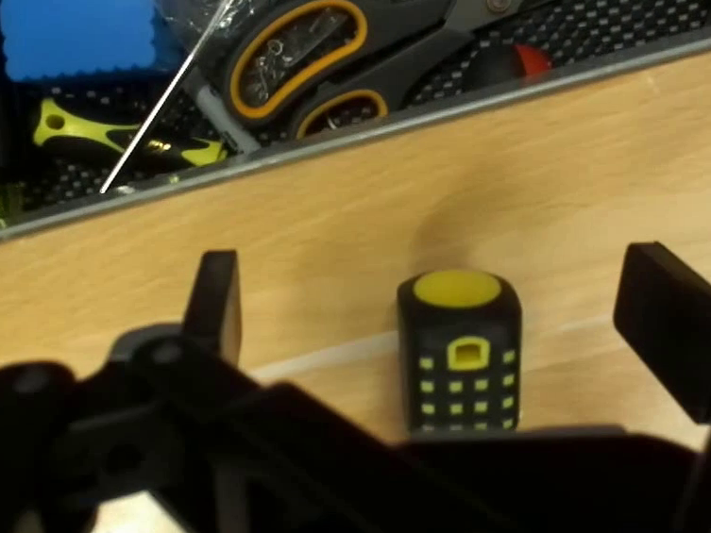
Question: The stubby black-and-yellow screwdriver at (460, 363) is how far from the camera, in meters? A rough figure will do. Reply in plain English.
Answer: In this image, the depth of the stubby black-and-yellow screwdriver at (460, 363) is roughly 0.16m.

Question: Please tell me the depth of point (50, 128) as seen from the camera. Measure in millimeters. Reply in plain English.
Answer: From the lens, point (50, 128) is about 288mm away.

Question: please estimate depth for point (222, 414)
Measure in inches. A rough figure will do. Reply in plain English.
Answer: From where the picture was taken, point (222, 414) is about 4in away.

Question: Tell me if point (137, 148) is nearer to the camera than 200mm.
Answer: no

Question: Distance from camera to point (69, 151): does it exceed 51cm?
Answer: no

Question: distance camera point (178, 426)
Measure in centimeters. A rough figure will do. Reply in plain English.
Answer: The distance between the lens and point (178, 426) is 11cm.

